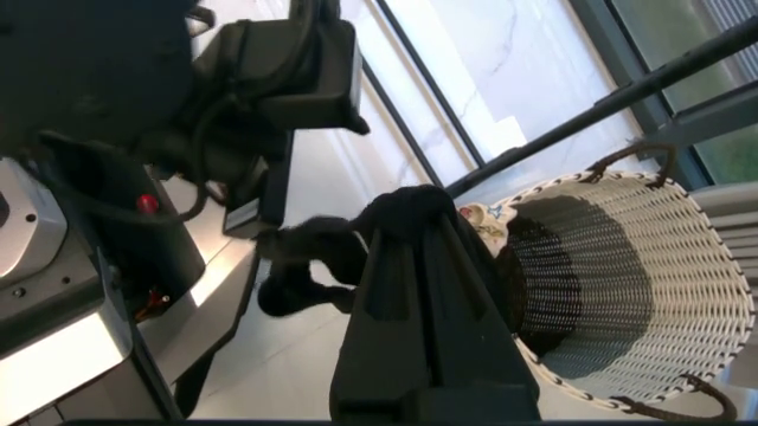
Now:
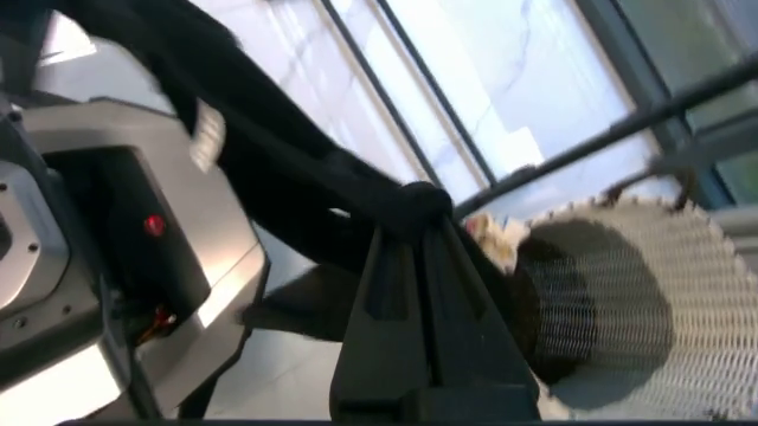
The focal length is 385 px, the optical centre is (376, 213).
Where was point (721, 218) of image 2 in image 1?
[699, 196]
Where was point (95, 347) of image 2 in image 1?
[96, 315]
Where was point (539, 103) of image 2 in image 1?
[525, 86]
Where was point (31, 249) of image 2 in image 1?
[29, 219]
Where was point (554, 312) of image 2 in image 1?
[540, 289]
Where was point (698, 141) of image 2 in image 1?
[677, 122]
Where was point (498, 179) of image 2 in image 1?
[485, 161]
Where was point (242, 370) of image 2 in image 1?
[236, 349]
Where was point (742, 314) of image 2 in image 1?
[715, 284]
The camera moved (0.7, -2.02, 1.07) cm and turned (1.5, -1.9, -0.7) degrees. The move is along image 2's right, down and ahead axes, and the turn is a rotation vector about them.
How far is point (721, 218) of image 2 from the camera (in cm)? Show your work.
Match in image 1: (699, 196)
Lens distortion: too large to triangulate
Depth by eye: about 96.8 cm
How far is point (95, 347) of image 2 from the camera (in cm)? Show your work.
Match in image 1: (96, 315)
Lens distortion: small
Without the rotation = (96, 315) rotated by (-1.5, 1.9, 0.7) degrees = (112, 320)
Shift in y = 320 - 347 = -27 px
Pixels from centre = 320 - 213 = 107 px
Depth = (focal length * move down - pixels from centre * move ahead) / shift = (385 * (-2.02) - 107 * 1.07) / (-27) = (-777.7 - 114.49) / (-27) = -892.19 / (-27) = 33.0 cm
